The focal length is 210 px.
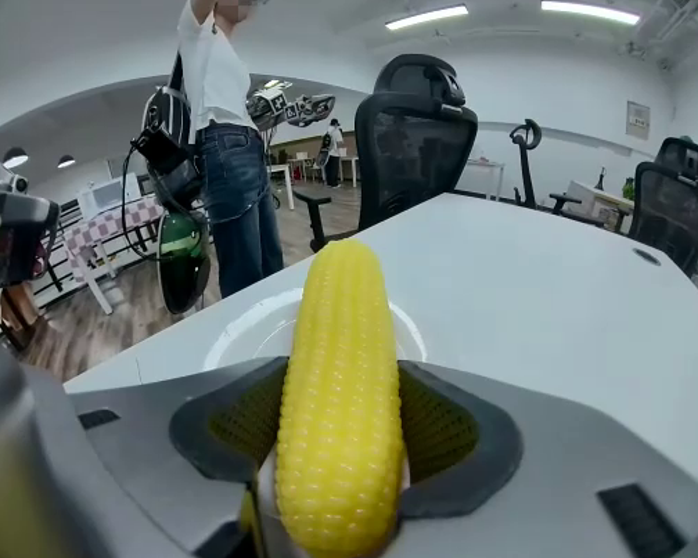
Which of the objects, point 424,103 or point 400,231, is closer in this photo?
point 400,231

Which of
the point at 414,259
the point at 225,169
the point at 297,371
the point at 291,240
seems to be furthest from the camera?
the point at 291,240

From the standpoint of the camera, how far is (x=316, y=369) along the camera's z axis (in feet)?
0.291

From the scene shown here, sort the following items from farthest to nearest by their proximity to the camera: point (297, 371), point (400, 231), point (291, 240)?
1. point (291, 240)
2. point (400, 231)
3. point (297, 371)

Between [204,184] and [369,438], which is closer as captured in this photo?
[369,438]

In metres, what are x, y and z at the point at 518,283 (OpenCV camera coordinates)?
(0.173, 0.007, 0.182)

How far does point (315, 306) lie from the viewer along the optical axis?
0.106 meters

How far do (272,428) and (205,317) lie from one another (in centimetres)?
12.7

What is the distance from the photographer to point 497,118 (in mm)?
2522

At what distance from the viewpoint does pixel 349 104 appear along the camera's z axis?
3764 millimetres

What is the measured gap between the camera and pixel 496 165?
2.351 meters

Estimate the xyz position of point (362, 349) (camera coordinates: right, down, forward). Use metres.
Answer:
(0.006, 0.033, 0.096)

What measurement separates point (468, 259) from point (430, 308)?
10.4cm

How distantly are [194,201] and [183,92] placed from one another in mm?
385

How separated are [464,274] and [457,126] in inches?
24.24

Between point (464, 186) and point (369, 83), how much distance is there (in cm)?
291.5

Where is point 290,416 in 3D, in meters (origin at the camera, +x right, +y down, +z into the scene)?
(-0.023, 0.056, 0.077)

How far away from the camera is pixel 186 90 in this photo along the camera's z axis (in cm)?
40.5

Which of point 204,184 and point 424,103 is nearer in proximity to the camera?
point 424,103

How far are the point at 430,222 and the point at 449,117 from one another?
0.403m

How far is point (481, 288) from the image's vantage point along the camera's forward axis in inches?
7.14

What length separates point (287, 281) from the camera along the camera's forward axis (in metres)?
0.203

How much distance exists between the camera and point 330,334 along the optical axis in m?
0.098
